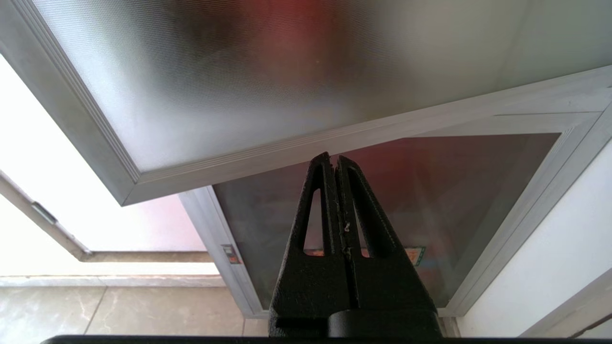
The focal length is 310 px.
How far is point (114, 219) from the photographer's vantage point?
101.8cm

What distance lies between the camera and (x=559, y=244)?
58.6cm

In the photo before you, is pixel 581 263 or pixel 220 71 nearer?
pixel 220 71

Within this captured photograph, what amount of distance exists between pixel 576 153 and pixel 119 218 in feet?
3.882

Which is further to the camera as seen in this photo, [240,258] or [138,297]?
[138,297]

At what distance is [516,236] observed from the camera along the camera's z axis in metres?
0.662

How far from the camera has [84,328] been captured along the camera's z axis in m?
1.167

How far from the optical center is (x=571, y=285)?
56.4 cm

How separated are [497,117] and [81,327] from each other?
1495 mm

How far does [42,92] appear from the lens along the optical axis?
0.221 metres

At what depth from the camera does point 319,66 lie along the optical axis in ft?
0.911

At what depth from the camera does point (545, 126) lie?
451 mm

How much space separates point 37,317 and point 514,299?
164.3cm

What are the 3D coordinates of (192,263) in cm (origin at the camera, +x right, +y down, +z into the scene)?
(-42.4, 33.2, 114.7)

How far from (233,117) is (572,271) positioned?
0.657m

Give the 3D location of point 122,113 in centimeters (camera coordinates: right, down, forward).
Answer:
(-15.1, -4.9, 25.1)

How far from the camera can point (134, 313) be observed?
1.195m

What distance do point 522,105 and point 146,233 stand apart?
111.4cm

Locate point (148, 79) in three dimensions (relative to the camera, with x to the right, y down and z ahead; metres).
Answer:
(-0.122, -0.073, 0.238)

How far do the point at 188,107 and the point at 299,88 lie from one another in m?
0.098

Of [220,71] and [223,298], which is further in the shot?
[223,298]

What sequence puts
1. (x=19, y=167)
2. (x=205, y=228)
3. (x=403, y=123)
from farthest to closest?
(x=19, y=167) → (x=205, y=228) → (x=403, y=123)

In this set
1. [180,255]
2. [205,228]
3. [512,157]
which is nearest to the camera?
[512,157]
